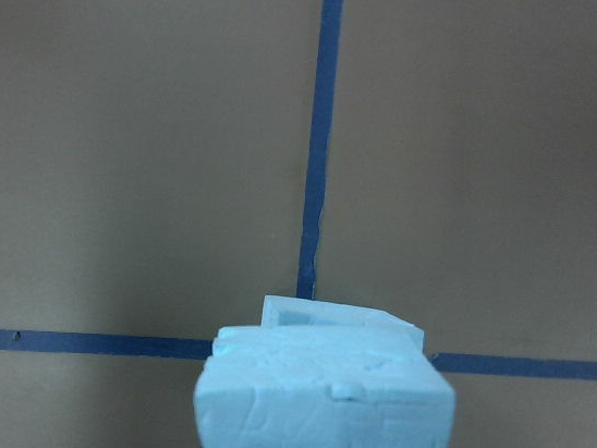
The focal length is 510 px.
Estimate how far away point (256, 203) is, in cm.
24.9
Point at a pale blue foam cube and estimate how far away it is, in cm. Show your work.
Location: (326, 437)
Endpoints: (195, 409), (454, 409)
Size in pixels = 454 - 195 = 259 px
Real size: about 6.1 cm
Depth = focal length * real size / size in pixels = 510 * 6.1 / 259 = 12.0 cm
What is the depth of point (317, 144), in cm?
24.9
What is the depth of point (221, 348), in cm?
14.2
